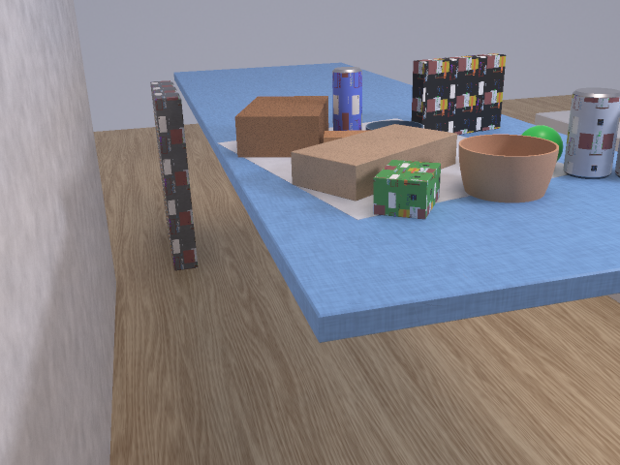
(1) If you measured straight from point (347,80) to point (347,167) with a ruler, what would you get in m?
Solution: 0.320
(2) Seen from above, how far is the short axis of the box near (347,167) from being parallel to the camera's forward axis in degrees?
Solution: 46
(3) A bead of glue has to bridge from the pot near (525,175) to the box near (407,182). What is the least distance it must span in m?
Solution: 0.033
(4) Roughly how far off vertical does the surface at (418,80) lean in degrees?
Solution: 0
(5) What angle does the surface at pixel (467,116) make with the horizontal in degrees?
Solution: 90
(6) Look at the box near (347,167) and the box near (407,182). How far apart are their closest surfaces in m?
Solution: 0.015
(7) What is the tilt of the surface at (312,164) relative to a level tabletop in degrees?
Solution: 90
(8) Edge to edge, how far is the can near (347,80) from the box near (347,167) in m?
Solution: 0.088
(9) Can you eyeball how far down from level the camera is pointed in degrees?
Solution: 21
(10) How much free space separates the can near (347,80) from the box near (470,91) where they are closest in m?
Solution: 0.098
